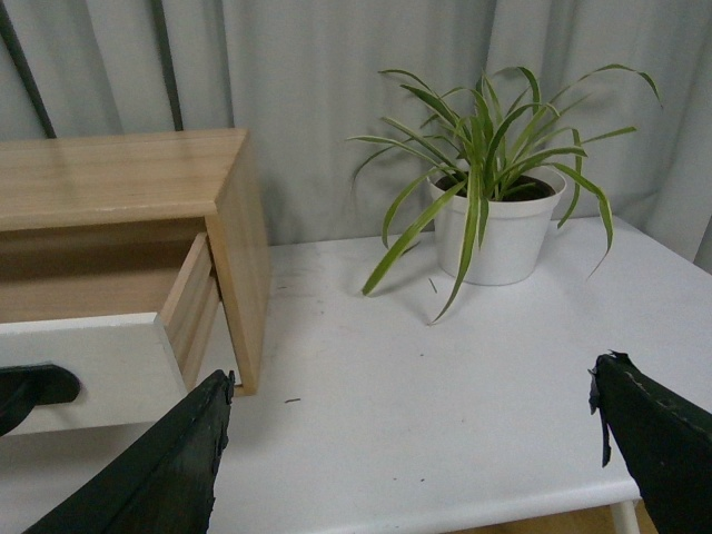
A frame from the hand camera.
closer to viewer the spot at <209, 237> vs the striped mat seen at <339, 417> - Not in this picture
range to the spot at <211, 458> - 0.088 meters
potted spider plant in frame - Yes
